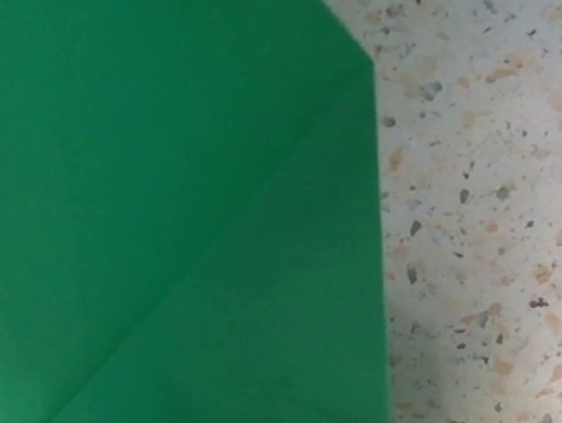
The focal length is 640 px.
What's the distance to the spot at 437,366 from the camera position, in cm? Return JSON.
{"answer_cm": 11.1}
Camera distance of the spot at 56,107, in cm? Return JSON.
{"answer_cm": 12.1}
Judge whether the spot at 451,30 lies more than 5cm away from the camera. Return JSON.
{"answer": true}
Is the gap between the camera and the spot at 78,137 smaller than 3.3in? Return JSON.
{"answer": false}
